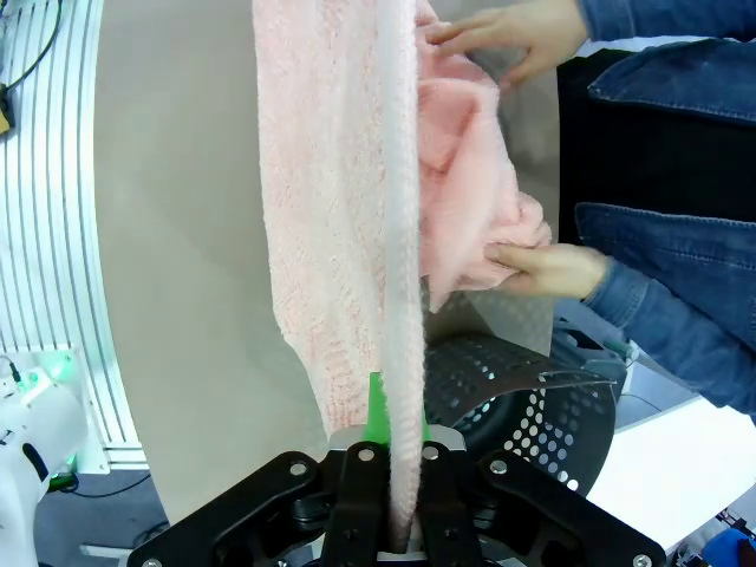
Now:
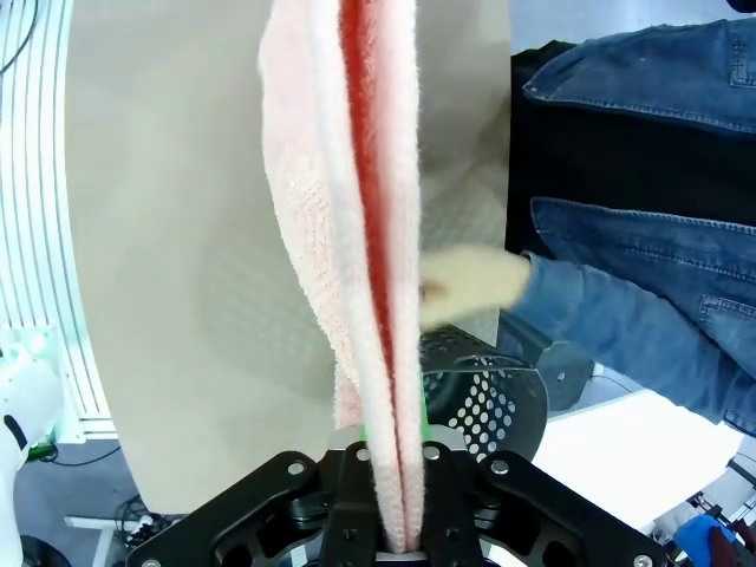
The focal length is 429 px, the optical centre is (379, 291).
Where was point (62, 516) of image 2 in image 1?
[78, 545]
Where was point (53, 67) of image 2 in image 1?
[78, 74]
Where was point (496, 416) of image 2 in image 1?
[556, 436]
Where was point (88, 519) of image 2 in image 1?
[104, 548]
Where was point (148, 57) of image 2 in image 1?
[187, 59]
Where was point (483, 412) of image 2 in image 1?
[542, 433]
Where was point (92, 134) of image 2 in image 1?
[125, 139]
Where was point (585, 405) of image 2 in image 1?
[629, 422]
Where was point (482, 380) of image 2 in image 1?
[539, 400]
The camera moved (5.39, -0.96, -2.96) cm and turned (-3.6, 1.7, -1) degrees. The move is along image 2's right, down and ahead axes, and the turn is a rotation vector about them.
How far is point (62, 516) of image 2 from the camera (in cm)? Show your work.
Match in image 1: (78, 545)
Lens distortion: too large to triangulate
Estimated depth ≈ 150.2 cm
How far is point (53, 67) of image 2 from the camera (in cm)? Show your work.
Match in image 1: (78, 74)
Lens distortion: too large to triangulate
Estimated depth ≈ 47.3 cm
